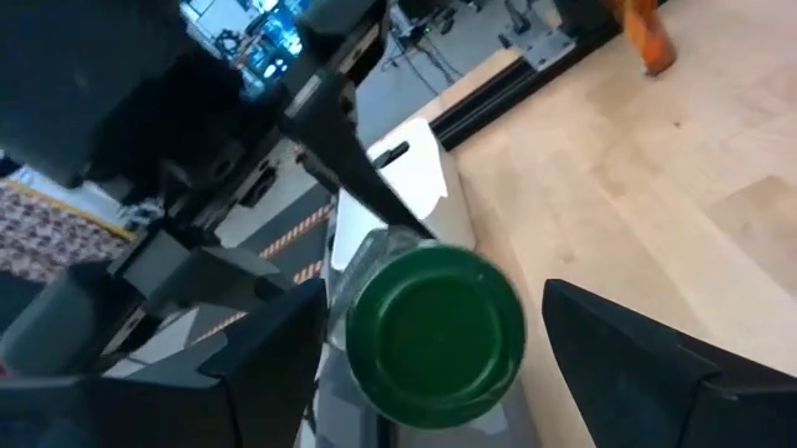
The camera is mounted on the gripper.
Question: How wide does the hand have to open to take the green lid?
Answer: 41 mm.

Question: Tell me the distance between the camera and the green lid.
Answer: 91 mm.

